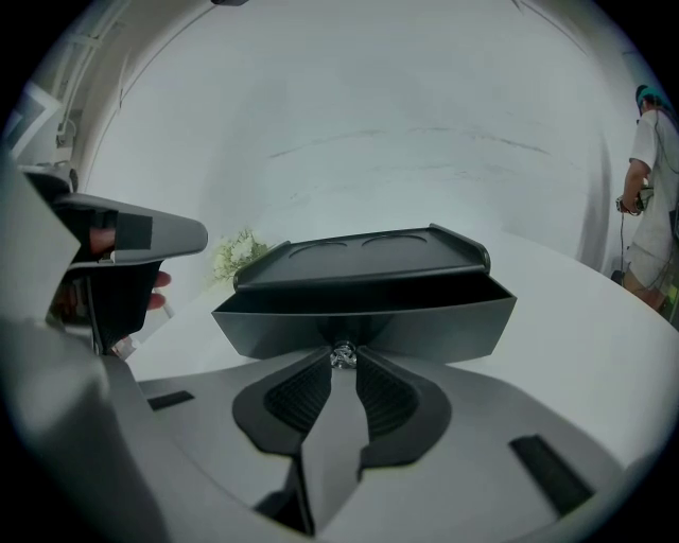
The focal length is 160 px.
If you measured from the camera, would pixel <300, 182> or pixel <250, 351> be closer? pixel <250, 351>
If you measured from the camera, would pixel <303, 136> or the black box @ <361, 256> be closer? the black box @ <361, 256>
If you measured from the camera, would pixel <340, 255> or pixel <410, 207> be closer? pixel <340, 255>
